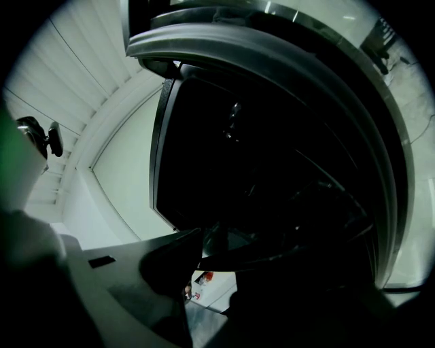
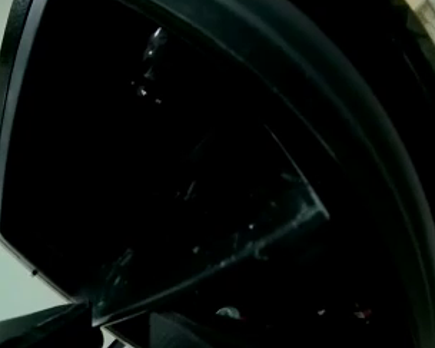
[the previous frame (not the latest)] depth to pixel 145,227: 0.786 meters
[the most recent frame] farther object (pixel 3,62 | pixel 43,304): pixel 43,304
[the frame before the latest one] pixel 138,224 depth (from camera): 0.793 meters
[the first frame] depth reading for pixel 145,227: 0.786 meters
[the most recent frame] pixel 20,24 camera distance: 0.085 meters
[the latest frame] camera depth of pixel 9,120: 0.115 meters
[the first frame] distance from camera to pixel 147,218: 0.786 meters
